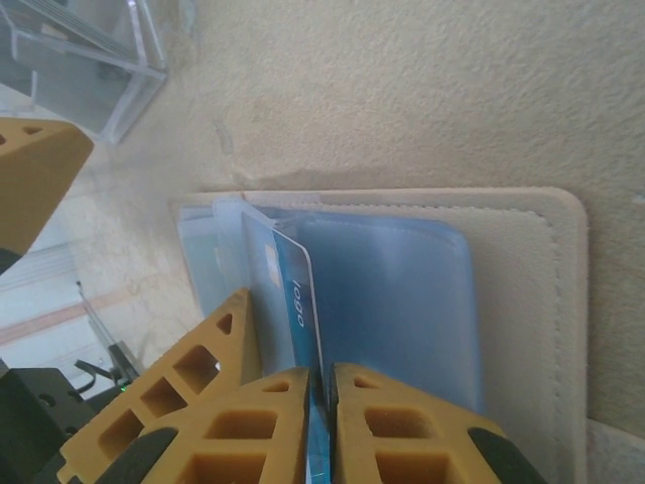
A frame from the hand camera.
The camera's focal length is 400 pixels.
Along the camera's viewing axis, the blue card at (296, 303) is 10.0 centimeters out.
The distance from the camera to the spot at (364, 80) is 8.5 centimeters.
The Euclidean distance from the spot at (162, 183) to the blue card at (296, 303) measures 13.2 centimeters.
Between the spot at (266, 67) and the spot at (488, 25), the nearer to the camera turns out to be the spot at (488, 25).
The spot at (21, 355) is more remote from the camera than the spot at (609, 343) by 58.3 centimeters.
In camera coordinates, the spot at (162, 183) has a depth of 20.0 centimeters.
